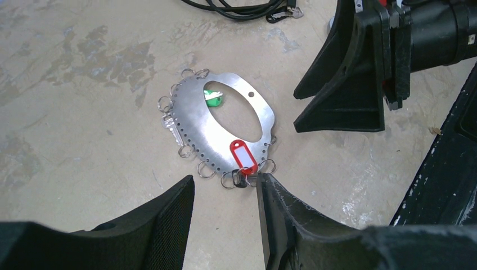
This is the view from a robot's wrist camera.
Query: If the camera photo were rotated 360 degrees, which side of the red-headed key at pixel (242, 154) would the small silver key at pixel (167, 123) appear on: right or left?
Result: Left
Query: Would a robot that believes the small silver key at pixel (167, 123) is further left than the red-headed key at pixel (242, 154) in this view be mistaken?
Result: No
